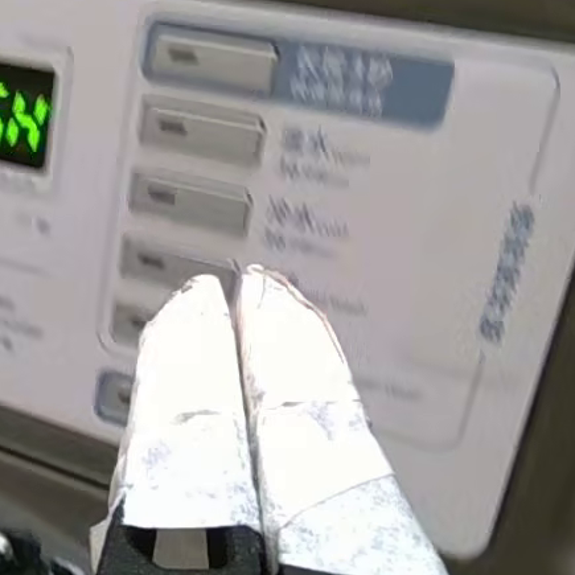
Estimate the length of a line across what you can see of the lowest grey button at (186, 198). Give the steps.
True span ≈ 2.8 cm
Edge pixels: (133, 186), (248, 214)
Span in pixels = √((248 − 133)² + (214 − 186)²) = 118 px
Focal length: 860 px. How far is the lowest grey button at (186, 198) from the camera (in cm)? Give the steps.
Depth = focal length × true span ÷ span in pixels = 860 × 2.8 ÷ 118 = 20.4 cm
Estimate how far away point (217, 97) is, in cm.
18.4
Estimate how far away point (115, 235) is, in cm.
20.1
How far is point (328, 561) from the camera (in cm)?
7.9
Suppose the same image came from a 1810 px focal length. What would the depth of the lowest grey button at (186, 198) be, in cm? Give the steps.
Depth = focal length × true span ÷ span in pixels = 1810 × 2.8 ÷ 118 = 42.9 cm
